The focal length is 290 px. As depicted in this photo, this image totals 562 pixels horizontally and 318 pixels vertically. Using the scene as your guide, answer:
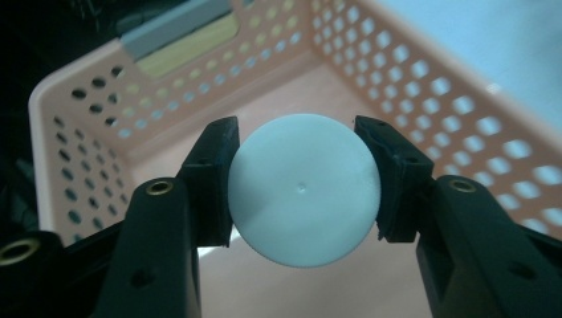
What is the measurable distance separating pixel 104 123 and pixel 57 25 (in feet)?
3.652

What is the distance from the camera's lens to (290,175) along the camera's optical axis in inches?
3.44

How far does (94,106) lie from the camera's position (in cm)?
21.3

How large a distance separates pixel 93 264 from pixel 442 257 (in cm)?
8.6

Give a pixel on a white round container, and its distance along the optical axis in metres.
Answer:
[304, 191], 0.087 metres

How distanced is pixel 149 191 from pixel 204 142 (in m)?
0.024

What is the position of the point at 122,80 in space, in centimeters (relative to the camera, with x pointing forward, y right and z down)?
(20.7, -11.5, -5.7)

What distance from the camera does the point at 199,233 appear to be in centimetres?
8.3

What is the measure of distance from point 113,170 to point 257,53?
0.480ft

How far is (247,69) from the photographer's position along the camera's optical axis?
24.6 centimetres

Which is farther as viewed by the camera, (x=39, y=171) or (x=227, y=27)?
(x=227, y=27)

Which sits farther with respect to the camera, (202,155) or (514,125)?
(514,125)

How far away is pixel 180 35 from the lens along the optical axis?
203 millimetres

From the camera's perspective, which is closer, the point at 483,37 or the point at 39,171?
the point at 39,171

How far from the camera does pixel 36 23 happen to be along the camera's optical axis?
2.955 ft

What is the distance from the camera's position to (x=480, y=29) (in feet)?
0.805

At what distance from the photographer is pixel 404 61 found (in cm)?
16.4

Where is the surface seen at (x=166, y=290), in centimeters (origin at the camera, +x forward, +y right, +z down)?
(4.8, -1.9, 2.2)
